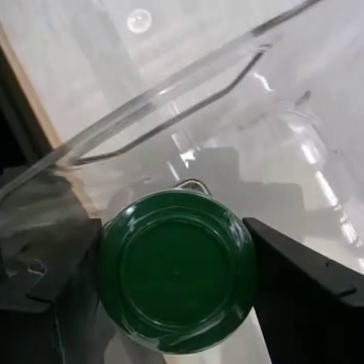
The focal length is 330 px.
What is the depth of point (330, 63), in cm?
18.8
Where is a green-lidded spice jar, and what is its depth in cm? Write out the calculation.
Location: (177, 269)
Opposite edges: (140, 198), (214, 345)
Apparent span = sqrt((214 - 140)^2 + (345 - 198)^2) = 165 px
Physical span: about 4.3 cm
Depth = focal length * physical span / apparent span = 330 * 4.3 / 165 = 8.6 cm
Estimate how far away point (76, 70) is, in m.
0.214
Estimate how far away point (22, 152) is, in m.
0.225
